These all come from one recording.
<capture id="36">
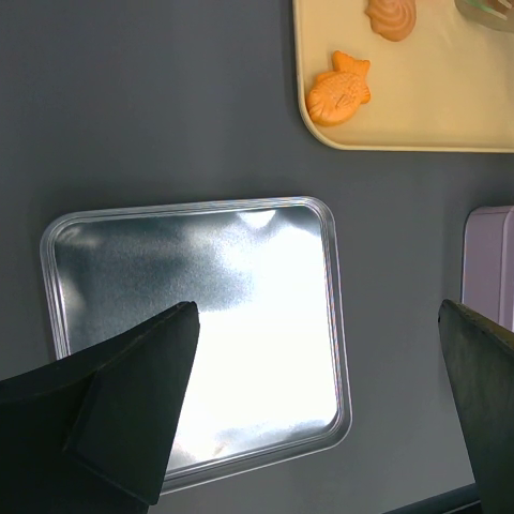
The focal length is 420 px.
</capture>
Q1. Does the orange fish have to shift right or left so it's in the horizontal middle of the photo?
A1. left

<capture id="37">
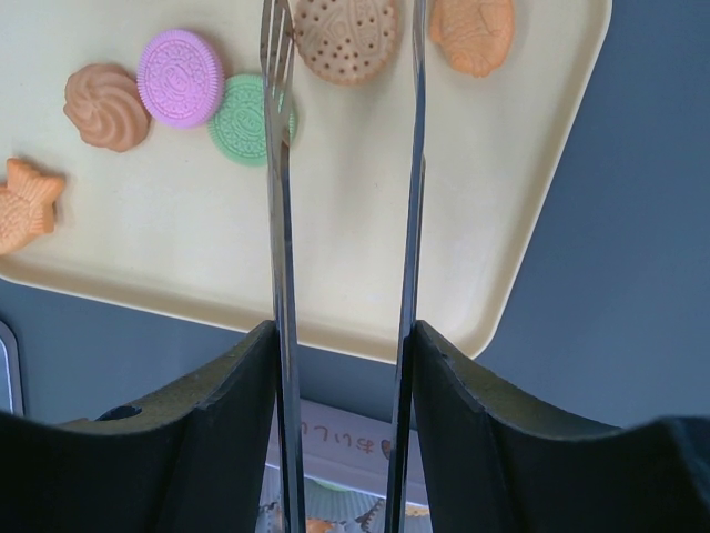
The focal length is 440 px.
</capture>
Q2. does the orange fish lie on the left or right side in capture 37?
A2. left

